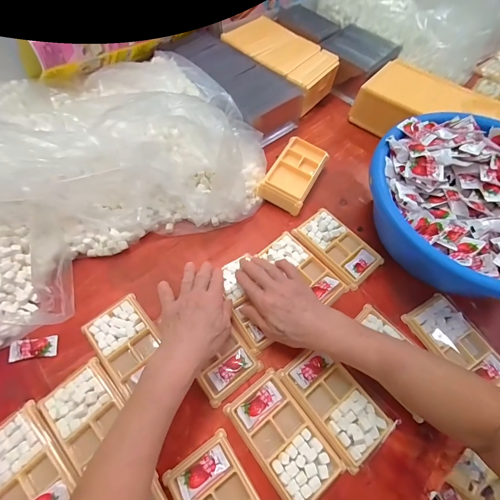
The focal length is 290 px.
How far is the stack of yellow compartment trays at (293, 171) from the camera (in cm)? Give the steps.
Opposite edges: (310, 143), (276, 206)
True size ≈ 13.1 cm
Size in pixels = √((310 - 276)² + (206 - 143)²) = 72 px
Depth = focal length × true size / size in pixels = 290 × 13.1 / 72 = 52.8 cm
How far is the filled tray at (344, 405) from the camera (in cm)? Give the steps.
Opposite edges: (302, 353), (375, 449)
True size ≈ 15.4 cm
Size in pixels = √((375 - 302)² + (449 - 353)²) = 121 px
Depth = focal length × true size / size in pixels = 290 × 15.4 / 121 = 36.9 cm
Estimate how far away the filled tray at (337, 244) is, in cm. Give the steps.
Opposite edges: (308, 219), (369, 275)
True size ≈ 13.9 cm
Size in pixels = √((369 - 308)² + (275 - 219)²) = 83 px
Depth = focal length × true size / size in pixels = 290 × 13.9 / 83 = 48.6 cm
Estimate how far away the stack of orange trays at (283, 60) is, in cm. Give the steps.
Opposite edges: (252, 20), (328, 94)
True size ≈ 24.3 cm
Size in pixels = √((328 - 252)² + (94 - 20)²) = 106 px
Depth = focal length × true size / size in pixels = 290 × 24.3 / 106 = 66.5 cm
